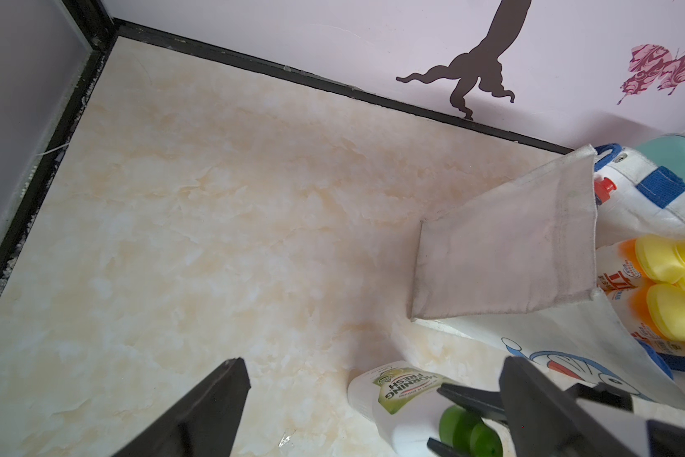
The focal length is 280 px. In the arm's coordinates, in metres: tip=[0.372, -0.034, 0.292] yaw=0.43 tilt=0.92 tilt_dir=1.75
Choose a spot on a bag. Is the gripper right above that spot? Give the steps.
Bag: at (505, 288)
Going straight down, the gripper lands at: (300, 355)
Gap right in the picture ≈ 0.170 m
Gap up in the picture ≈ 0.056 m
Picture right, in the arm's axes = (cos(yaw), sin(yaw)) = (cos(0.43), sin(0.43)) = (0.909, 0.417)
Picture up, in the arm's axes = (-sin(yaw), cos(yaw)) = (-0.417, 0.909)
Move = gap right × picture right + gap up × picture up = 0.170 × (0.909, 0.417) + 0.056 × (-0.417, 0.909) = (0.131, 0.122) m
Goal = tip + move = (0.372, -0.034) + (0.131, 0.122) = (0.503, 0.088) m
Length of the move = √(0.131² + 0.122²) = 0.179 m
Lined up (within 0.02 m)? 0.179 ≥ 0.02, so no
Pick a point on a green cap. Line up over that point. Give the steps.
Green cap: at (464, 431)
Going straight down, the gripper lands at: (300, 355)
Gap right in the picture ≈ 0.099 m
Gap up in the picture ≈ -0.042 m
Picture right, in the arm's axes = (cos(yaw), sin(yaw)) = (cos(0.43), sin(0.43)) = (0.909, 0.417)
Picture up, in the arm's axes = (-sin(yaw), cos(yaw)) = (-0.417, 0.909)
Move = gap right × picture right + gap up × picture up = 0.099 × (0.909, 0.417) + (-0.042) × (-0.417, 0.909) = (0.108, 0.003) m
Goal = tip + move = (0.372, -0.034) + (0.108, 0.003) = (0.480, -0.031) m
Length of the move = √(0.108² + 0.003²) = 0.108 m
Lined up before moving (within 0.02 m)? 0.108 ≥ 0.02, so no
